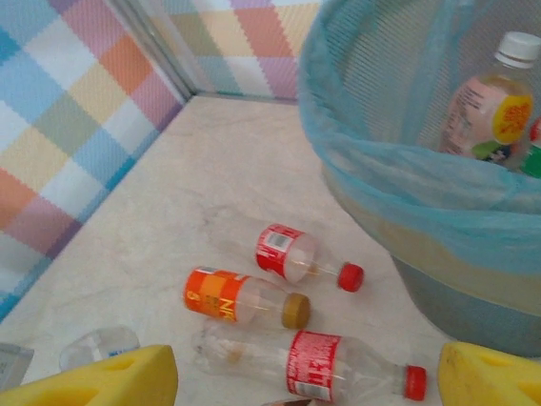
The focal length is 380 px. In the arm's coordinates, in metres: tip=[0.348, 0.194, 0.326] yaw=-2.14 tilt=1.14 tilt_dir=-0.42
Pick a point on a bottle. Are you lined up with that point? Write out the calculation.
Bottle: at (335, 369)
Spot straight below the gripper: below the image
Error right in the image ≈ -0.054 m
Error up in the image ≈ 0.075 m
Image right, in the arm's axes = (cos(yaw), sin(yaw)) = (cos(-2.14), sin(-2.14)) = (-0.539, -0.842)
Image up, in the arm's axes = (-sin(yaw), cos(yaw)) = (0.842, -0.539)
Move = error right × image right + error up × image up = -0.054 × (-0.539, -0.842) + 0.075 × (0.842, -0.539) = (0.092, 0.005) m
Target = tip + move = (0.348, 0.194) + (0.092, 0.005) = (0.440, 0.199) m
Distance to move = √(0.092² + 0.005²) = 0.092 m
Lined up (within 0.02 m)? 0.092 ≥ 0.02, so no
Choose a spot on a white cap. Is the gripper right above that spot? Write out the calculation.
White cap: at (519, 49)
Spot straight below the gripper: below the image
Error right in the image ≈ 0.146 m
Error up in the image ≈ 0.258 m
Image right, in the arm's axes = (cos(yaw), sin(yaw)) = (cos(-2.14), sin(-2.14)) = (-0.539, -0.842)
Image up, in the arm's axes = (-sin(yaw), cos(yaw)) = (0.842, -0.539)
Move = error right × image right + error up × image up = 0.146 × (-0.539, -0.842) + 0.258 × (0.842, -0.539) = (0.139, -0.262) m
Target = tip + move = (0.348, 0.194) + (0.139, -0.262) = (0.487, -0.068) m
Distance to move = √(0.139² + (-0.262)²) = 0.297 m
Lined up (within 0.02 m)? 0.297 ≥ 0.02, so no
